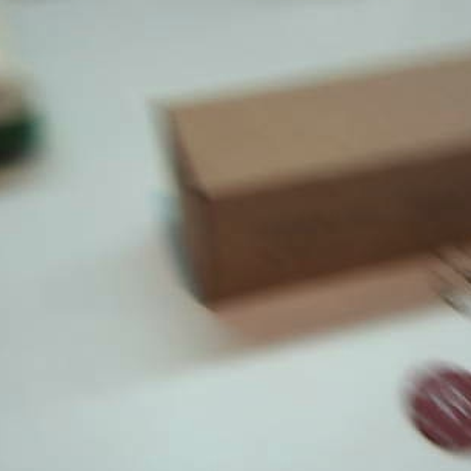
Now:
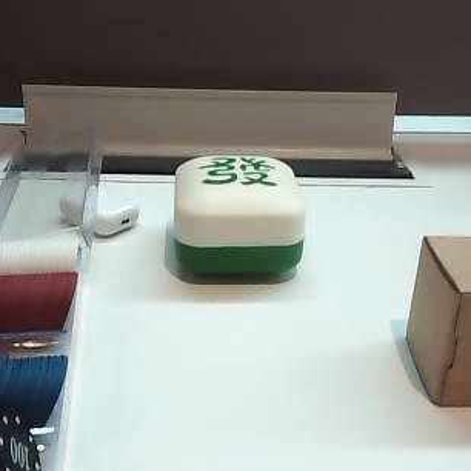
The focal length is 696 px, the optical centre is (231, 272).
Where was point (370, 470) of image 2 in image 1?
[132, 408]
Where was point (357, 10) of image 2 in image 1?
out of view
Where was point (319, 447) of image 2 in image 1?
[76, 392]
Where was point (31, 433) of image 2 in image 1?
out of view
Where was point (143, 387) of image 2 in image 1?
out of view
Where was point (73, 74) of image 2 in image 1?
out of view
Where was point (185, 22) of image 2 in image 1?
out of view
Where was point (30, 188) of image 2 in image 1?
out of view
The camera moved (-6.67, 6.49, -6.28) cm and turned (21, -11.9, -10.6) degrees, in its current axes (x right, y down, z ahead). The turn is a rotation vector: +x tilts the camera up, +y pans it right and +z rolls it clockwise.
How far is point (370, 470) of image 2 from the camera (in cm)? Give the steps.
In image 1: (132, 408)
Lens distortion: small
With the camera's turn undone = (132, 408) rotated by (-21, 11.9, 10.6) degrees = (222, 692)
Parallax in y = 692 − 470 = 222 px
Pixels from centre = 692 − 272 = 420 px
Depth = (focal length × move down − pixels from centre × move ahead) / parallax = (696 × 6.49 − 420 × (-6.28)) / 222 = (4517.04 − (-2637.6)) / 222 = 7154.64 / 222 = 32.2 cm
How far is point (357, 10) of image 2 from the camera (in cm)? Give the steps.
In image 1: out of view, so can't triangulate
Depth by eye ≈ 68.7 cm
